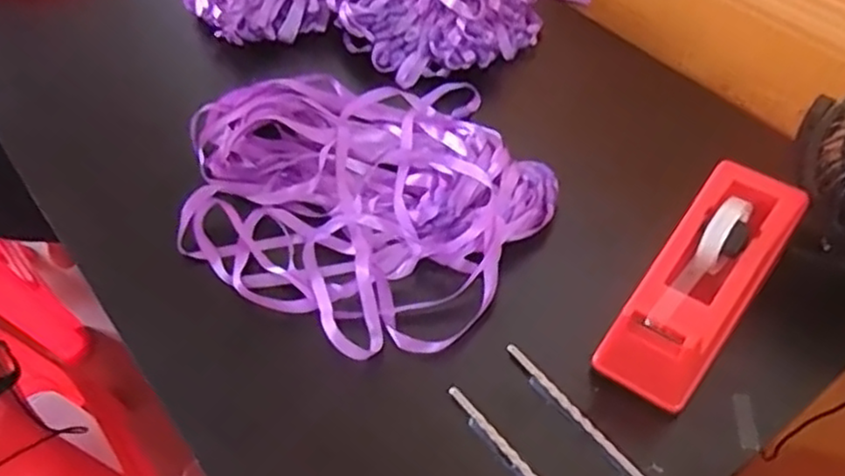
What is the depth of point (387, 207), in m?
0.515
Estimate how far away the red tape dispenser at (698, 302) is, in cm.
43.0
